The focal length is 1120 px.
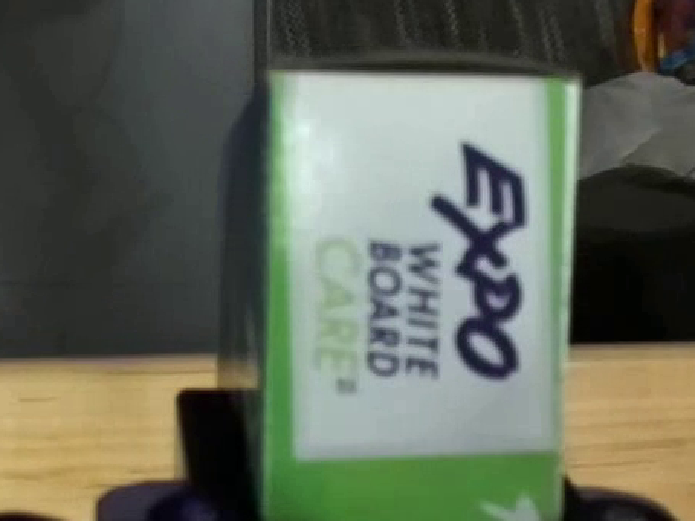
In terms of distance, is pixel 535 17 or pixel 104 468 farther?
pixel 535 17

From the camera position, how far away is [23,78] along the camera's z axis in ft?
4.473

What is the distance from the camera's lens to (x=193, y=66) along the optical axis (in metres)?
1.439

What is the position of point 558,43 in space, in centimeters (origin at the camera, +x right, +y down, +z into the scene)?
(27.8, -29.2, 163.0)

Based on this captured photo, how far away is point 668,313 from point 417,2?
32.25 inches

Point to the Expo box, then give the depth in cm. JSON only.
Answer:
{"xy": [419, 407], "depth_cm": 13.3}

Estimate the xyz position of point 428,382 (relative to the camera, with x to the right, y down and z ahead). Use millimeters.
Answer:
(9, 14, 133)

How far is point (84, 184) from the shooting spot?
1.375 metres

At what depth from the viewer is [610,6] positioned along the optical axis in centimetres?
167.1

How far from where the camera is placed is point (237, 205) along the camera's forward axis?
14.9 cm

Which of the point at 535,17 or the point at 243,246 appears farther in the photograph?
the point at 535,17

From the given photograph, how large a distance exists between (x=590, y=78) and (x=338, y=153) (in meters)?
1.564

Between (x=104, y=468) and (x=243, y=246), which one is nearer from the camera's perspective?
(x=243, y=246)

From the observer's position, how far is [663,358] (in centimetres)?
41.5

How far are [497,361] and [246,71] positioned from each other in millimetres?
1359

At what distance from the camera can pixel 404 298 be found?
133mm

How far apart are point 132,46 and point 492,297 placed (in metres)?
1.339

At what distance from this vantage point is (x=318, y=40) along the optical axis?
4.897 feet
